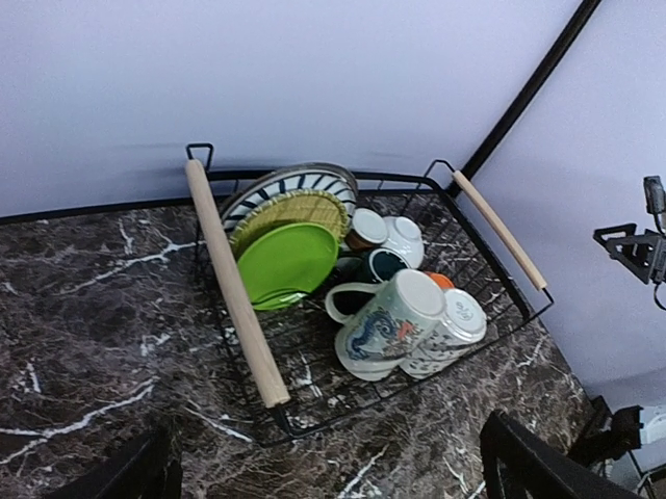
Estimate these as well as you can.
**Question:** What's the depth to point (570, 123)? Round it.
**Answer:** Depth: 0.70 m.

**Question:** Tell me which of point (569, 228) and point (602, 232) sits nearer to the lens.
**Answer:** The nearer one is point (602, 232).

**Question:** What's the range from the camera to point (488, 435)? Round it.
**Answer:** It's roughly 0.09 m from the lens.

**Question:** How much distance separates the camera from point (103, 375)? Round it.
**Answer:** 0.34 m or so.

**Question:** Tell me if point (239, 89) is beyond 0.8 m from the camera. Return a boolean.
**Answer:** False

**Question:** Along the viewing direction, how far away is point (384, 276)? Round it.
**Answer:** I'd say 0.48 m.

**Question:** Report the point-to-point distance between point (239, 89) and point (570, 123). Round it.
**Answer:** Around 0.77 m.

